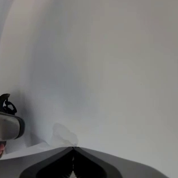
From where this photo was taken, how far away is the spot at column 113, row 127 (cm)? Roughly 23.2 cm from the viewpoint.
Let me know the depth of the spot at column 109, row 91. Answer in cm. Its depth is about 24.6 cm.
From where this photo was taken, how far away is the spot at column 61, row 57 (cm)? 37.4 cm.
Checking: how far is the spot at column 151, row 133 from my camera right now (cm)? Somewhere near 17.2 cm.
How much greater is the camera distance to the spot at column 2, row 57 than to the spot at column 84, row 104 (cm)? Roughly 38.4 cm.
